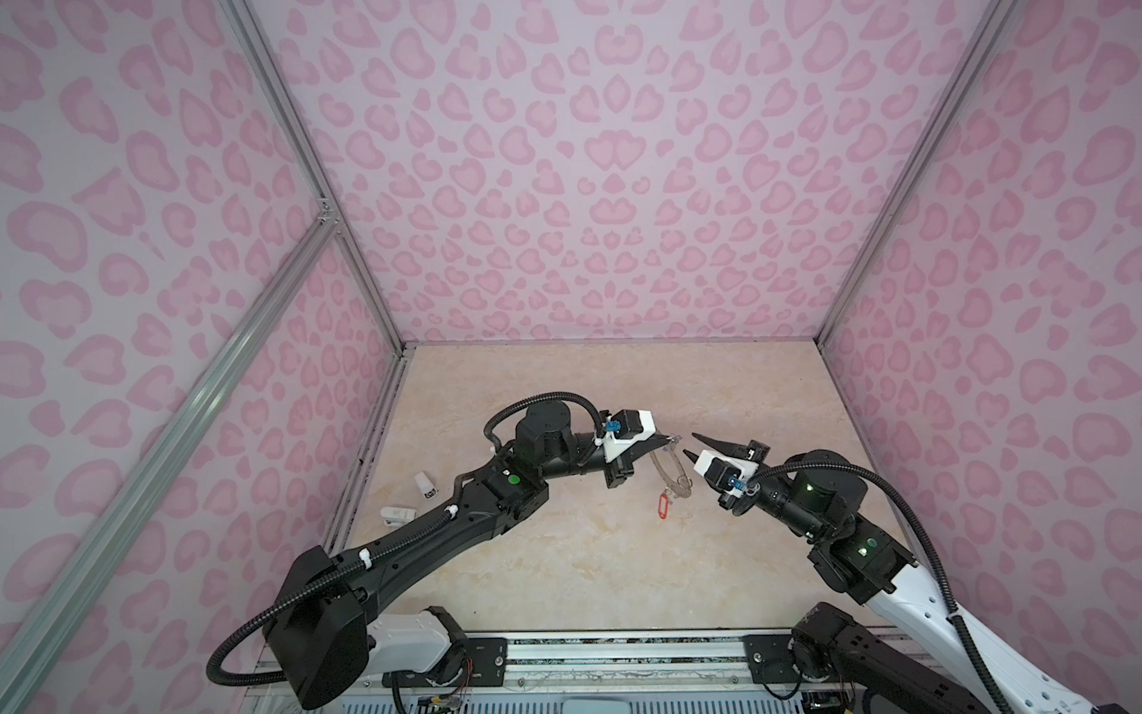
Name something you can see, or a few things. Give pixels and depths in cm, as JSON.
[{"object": "aluminium front base rail", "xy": [671, 661], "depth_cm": 75.8}]
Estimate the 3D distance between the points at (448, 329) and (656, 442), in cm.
79.8
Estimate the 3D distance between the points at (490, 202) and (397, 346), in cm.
51.5
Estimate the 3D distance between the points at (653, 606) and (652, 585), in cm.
3.5
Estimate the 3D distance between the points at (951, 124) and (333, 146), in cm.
116.2
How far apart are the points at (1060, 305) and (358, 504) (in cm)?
128.5
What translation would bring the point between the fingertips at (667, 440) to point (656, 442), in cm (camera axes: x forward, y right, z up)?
-2.1, -1.8, 0.0
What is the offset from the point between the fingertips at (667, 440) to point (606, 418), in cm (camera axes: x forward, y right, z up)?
-2.5, -9.1, 3.5
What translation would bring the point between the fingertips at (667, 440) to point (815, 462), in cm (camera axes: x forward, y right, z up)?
-14.0, 15.0, -0.7
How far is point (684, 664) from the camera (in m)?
0.752
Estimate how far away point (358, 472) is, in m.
1.027
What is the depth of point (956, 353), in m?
0.838
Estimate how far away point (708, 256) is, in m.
1.076
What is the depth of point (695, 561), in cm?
86.0
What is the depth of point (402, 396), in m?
1.135
